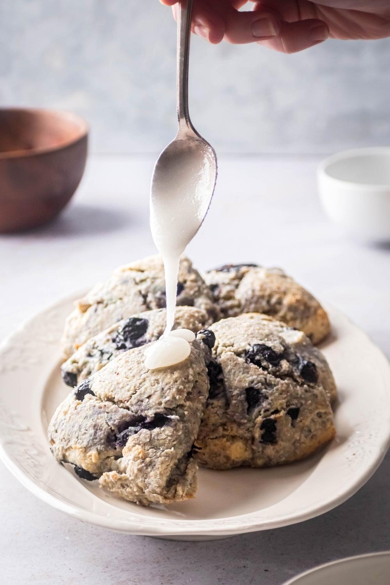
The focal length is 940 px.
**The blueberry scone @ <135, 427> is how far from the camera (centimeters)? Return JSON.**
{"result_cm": 42.8}

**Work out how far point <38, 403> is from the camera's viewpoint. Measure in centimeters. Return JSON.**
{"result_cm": 49.1}

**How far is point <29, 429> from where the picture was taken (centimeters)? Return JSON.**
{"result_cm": 46.9}

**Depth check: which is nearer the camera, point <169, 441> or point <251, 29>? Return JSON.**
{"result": "point <169, 441>"}

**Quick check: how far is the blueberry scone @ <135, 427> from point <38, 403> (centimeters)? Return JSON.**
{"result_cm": 8.3}

